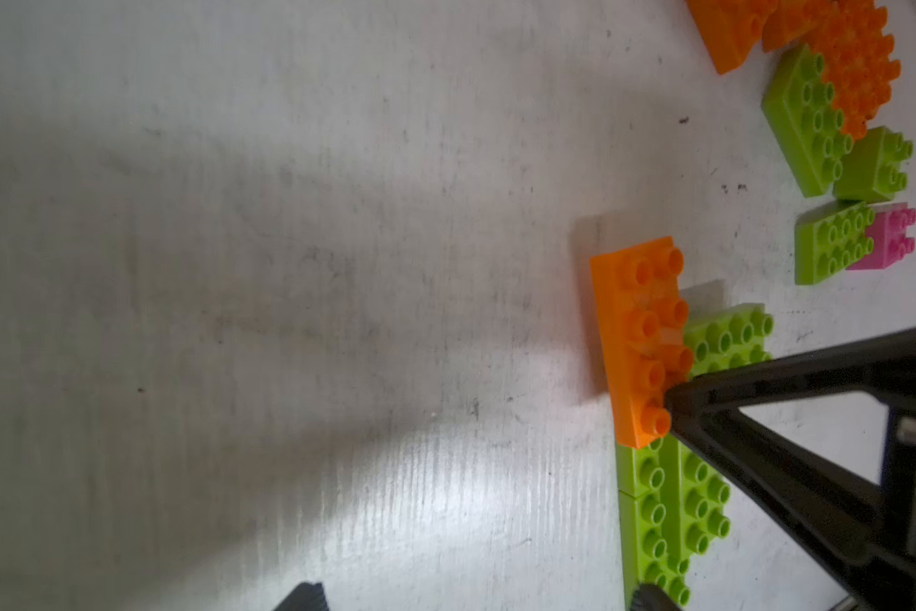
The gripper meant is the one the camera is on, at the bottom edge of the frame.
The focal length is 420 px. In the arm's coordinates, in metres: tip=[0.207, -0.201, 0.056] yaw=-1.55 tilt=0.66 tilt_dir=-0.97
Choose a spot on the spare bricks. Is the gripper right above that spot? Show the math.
Spare bricks: at (835, 91)
Where the gripper would land: (402, 523)
Error right in the picture ≈ 0.221 m
Error up in the picture ≈ 0.162 m
Picture right, in the arm's axes = (cos(yaw), sin(yaw)) = (cos(-1.55), sin(-1.55)) = (0.021, -1.000)
Picture up, in the arm's axes = (-sin(yaw), cos(yaw)) = (1.000, 0.021)
Move = error right × picture right + error up × picture up = 0.221 × (0.021, -1.000) + 0.162 × (1.000, 0.021) = (0.167, -0.218) m
Target = tip + move = (0.207, -0.201) + (0.167, -0.218) = (0.374, -0.419) m
Length of the move = √(0.167² + (-0.218)²) = 0.275 m
Lined up (within 0.02 m)? 0.275 ≥ 0.02, so no
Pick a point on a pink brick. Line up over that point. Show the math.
Pink brick: at (888, 238)
Where the gripper would land: (402, 523)
Error right in the picture ≈ 0.291 m
Error up in the picture ≈ 0.101 m
Picture right, in the arm's axes = (cos(yaw), sin(yaw)) = (cos(-1.55), sin(-1.55)) = (0.021, -1.000)
Picture up, in the arm's axes = (-sin(yaw), cos(yaw)) = (1.000, 0.021)
Move = error right × picture right + error up × picture up = 0.291 × (0.021, -1.000) + 0.101 × (1.000, 0.021) = (0.107, -0.289) m
Target = tip + move = (0.207, -0.201) + (0.107, -0.289) = (0.314, -0.490) m
Length of the move = √(0.107² + (-0.289)²) = 0.308 m
Lined up before the move (within 0.02 m)? 0.308 ≥ 0.02, so no
